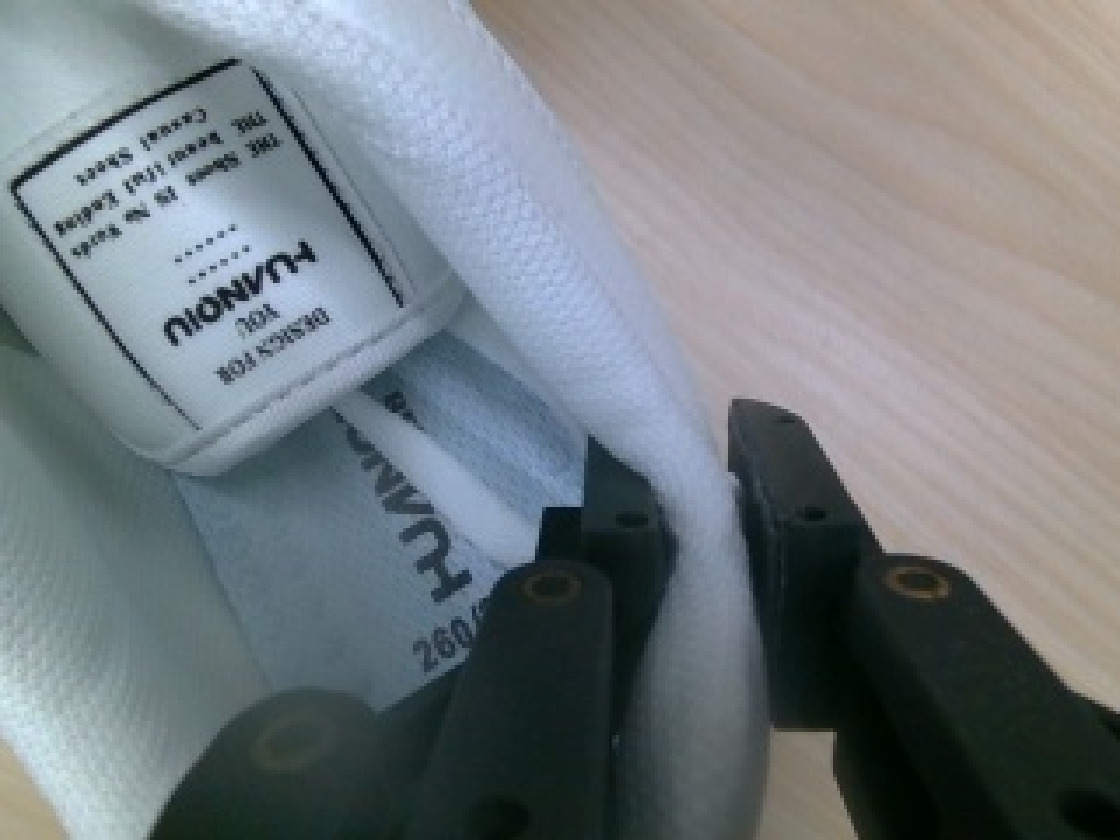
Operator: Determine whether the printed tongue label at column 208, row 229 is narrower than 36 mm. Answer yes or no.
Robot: no
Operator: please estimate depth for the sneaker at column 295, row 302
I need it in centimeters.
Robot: 12.8 cm
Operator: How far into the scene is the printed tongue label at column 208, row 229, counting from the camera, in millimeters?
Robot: 121 mm
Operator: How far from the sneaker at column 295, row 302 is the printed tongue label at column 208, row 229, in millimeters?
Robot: 17 mm
